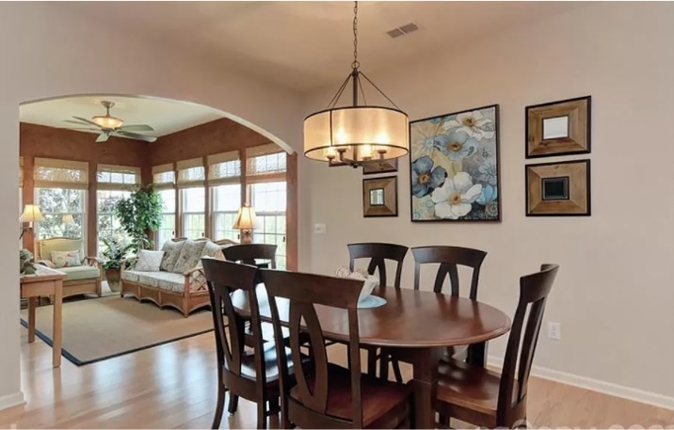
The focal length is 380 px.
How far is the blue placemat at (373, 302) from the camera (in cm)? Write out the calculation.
Edges: (358, 301), (386, 301)
Real size ~ 16.2 cm
Size in pixels = 386 - 358 = 28 px
Depth = focal length * real size / size in pixels = 380 * 16.2 / 28 = 219.9 cm
